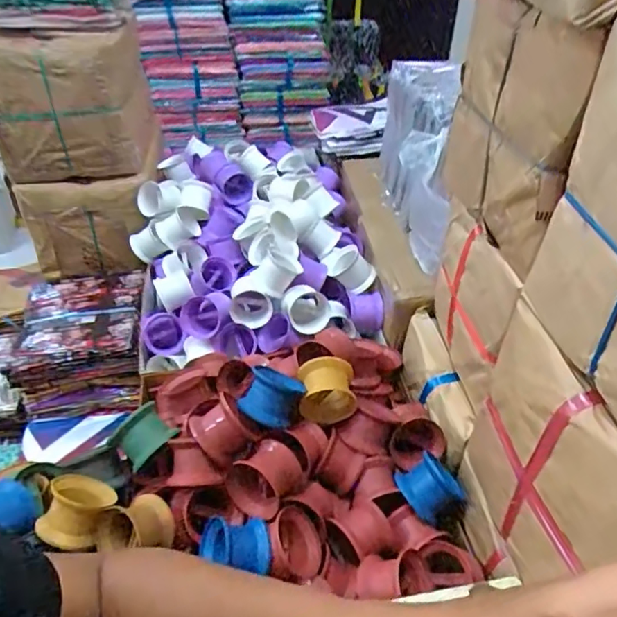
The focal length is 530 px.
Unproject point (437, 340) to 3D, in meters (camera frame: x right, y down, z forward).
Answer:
(0.294, 0.072, 1.213)

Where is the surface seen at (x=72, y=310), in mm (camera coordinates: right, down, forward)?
(-747, 8, 1678)

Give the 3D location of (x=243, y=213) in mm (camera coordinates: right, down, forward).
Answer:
(-198, -289, 1619)

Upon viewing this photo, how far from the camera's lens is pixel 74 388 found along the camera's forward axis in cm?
157.8

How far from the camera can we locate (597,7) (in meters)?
0.530

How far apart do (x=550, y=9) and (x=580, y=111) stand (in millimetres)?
117

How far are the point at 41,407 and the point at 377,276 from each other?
1.082m

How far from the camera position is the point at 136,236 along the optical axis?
1624 mm

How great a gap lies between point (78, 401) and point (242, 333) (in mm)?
628

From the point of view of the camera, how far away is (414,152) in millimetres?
1223

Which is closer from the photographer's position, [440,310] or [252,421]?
[252,421]

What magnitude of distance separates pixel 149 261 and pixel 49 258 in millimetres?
401

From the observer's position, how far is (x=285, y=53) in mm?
2523

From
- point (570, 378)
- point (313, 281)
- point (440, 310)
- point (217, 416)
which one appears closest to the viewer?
point (570, 378)

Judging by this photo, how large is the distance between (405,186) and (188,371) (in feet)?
2.447

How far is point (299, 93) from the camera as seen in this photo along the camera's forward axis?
2.738m

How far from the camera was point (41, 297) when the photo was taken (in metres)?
1.772

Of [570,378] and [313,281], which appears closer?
[570,378]

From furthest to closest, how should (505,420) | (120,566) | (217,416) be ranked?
(217,416)
(505,420)
(120,566)

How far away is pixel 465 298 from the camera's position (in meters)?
0.999

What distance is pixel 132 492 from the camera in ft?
3.188

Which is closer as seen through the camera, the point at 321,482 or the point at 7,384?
the point at 321,482

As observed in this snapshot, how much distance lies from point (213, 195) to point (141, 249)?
11.26 inches
